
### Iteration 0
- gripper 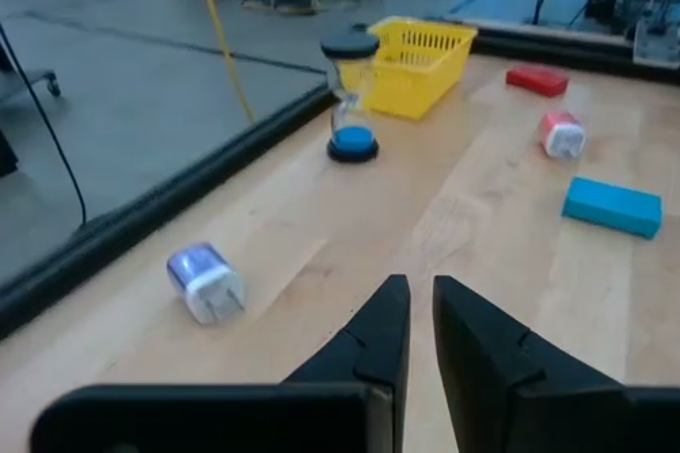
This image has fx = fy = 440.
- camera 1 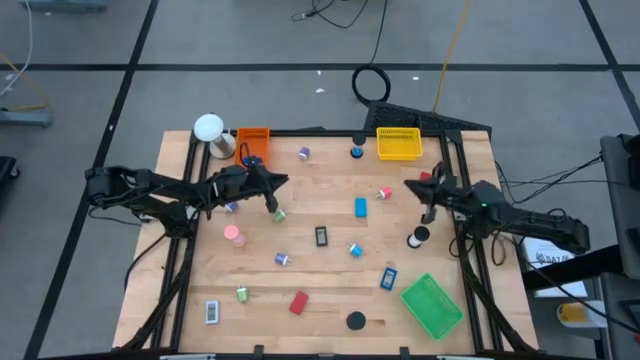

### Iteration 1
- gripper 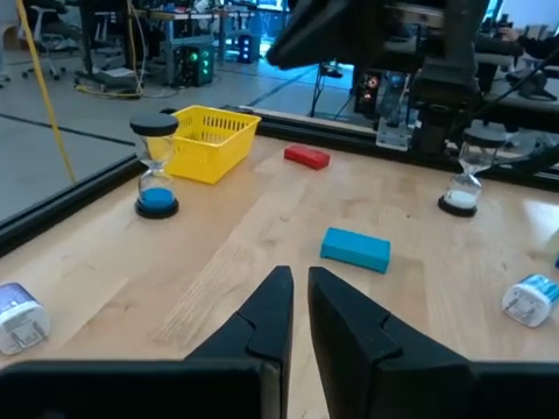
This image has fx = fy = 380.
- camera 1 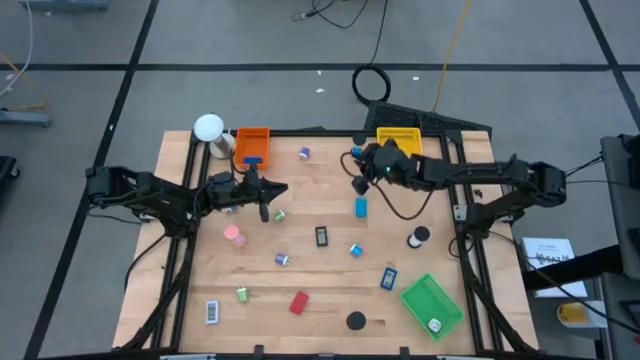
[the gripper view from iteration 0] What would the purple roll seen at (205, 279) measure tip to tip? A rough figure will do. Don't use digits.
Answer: five centimetres
